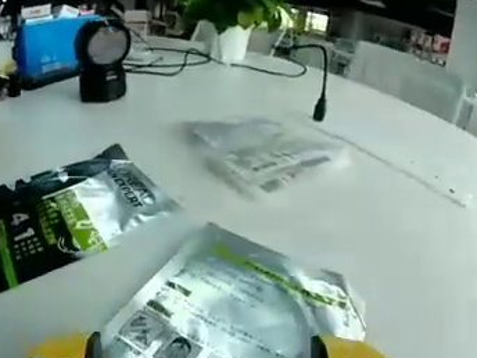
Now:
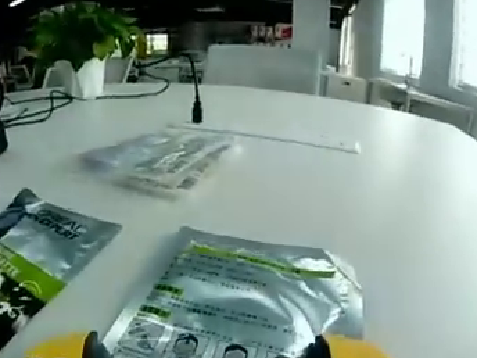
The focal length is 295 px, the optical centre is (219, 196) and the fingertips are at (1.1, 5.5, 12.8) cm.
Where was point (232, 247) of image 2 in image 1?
[253, 256]
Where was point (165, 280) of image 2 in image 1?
[178, 279]
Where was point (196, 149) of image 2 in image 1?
[293, 152]
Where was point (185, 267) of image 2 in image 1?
[200, 269]
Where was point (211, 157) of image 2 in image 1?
[306, 165]
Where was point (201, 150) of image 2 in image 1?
[297, 155]
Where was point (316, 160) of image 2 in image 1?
[417, 201]
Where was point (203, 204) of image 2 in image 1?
[275, 212]
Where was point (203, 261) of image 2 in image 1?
[220, 267]
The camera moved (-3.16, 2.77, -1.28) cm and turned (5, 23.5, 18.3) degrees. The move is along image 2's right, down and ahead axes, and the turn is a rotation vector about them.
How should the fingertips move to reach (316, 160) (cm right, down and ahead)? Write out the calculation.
Match in image 1: (417, 201)
Lens distortion: too large to triangulate
Depth ≈ 34.1 cm
Right of the camera ≈ 11.7 cm
Down from the camera ≈ -4.4 cm
From the fingertips = (right, down, depth) - fingertips = (11.7, -4.4, 34.1) - (1.1, 5.5, 12.8) = (10.6, -9.9, 21.3) cm
Between the fingers? no
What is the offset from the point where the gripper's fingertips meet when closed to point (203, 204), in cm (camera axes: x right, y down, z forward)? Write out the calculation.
Match in image 1: (275, 212)
Lens distortion: small
With the camera's turn undone = (275, 212) rotated by (-5, -23.5, -18.3) degrees = (161, 239)
Shift in x = 161 - 203 = -42 px
Pixels from centre = 161 - 219 = -58 px
Depth = (focal length × move right - pixels from centre × move ahead) / shift = (295 × (-3.16) - (-58) × (-1.28)) / (-42) = (-932.2 - 74.24) / (-42) = -1006.44 / (-42) = 24.0 cm
Right of the camera = (x - centre x) × depth / focal length = (203 - 219) × 24.0 / 295 = -1.3 cm
Down from the camera = (y - centre y) × depth / focal length = (204 - 196) × 24.0 / 295 = 0.7 cm
From the fingertips = (right, down, depth) - fingertips = (-1.3, 0.7, 24.0) - (1.1, 5.5, 12.8) = (-2.4, -4.8, 11.2) cm
Between the fingers? no
